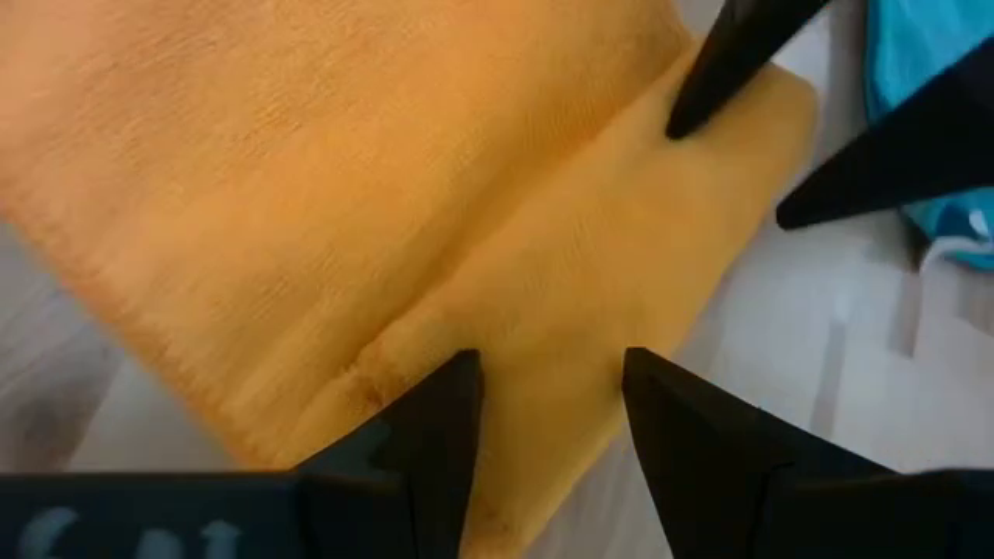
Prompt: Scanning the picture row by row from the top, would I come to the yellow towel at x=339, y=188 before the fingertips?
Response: yes

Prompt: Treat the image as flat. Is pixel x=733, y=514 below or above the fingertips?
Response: below

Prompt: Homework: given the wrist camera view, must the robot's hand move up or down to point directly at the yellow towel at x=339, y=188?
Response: up

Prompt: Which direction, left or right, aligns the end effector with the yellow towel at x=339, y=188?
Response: left

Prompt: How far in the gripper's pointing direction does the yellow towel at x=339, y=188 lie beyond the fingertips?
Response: 1.1 cm

